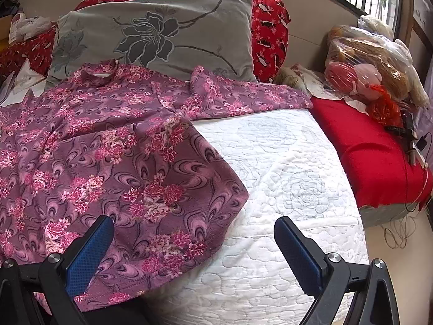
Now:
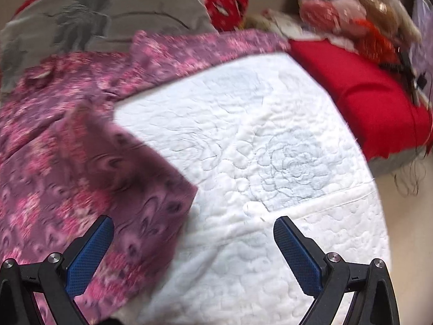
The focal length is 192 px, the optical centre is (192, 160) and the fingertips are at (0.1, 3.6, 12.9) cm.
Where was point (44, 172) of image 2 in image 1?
[114, 161]
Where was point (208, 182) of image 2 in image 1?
[251, 195]
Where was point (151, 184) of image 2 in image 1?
[221, 186]
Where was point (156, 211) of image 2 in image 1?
[223, 205]
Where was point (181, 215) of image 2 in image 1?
[238, 210]
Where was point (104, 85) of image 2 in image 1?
[167, 105]
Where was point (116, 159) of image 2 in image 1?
[199, 165]
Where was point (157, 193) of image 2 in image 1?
[225, 193]
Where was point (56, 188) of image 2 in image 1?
[125, 176]
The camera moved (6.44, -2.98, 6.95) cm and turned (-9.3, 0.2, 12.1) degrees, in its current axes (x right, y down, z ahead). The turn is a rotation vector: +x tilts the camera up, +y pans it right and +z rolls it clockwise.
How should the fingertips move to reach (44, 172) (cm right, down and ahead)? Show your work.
In image 1: (114, 161)
Lens distortion: too large to triangulate
Depth by eye ≈ 17.4 cm
Right of the camera ≈ -17.2 cm
Down from the camera ≈ 1.4 cm
From the fingertips = (right, down, depth) − fingertips = (-17.2, 1.4, 17.4) − (0.1, 3.6, 12.9) = (-17.3, -2.2, 4.5) cm
Is that point where the fingertips would close? no
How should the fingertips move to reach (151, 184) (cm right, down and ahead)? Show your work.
In image 1: (221, 186)
Lens distortion: small
Corrected for the turn = (221, 186) rotated by (9.3, -0.2, -12.1) degrees = (222, 148)
Shift in x = 222 − 151 = 71 px
Pixels from centre = 222 − 192 = 30 px
Depth = (focal length × move right − pixels from centre × move ahead) ÷ shift = (192 × 6.44 − 30 × 6.95) ÷ 71 = (1236.48 − 208.5) ÷ 71 = 1027.98 ÷ 71 = 14.5 cm
Right of the camera = (x − centre x) × depth ÷ focal length = (151 − 192) × 14.5 ÷ 192 = -3.1 cm
Down from the camera = (y − centre y) × depth ÷ focal length = (184 − 160) × 14.5 ÷ 192 = 1.8 cm
From the fingertips = (right, down, depth) − fingertips = (-3.1, 1.8, 14.5) − (0.1, 3.6, 12.9) = (-3.2, -1.8, 1.6) cm
Is that point where the fingertips would close? no
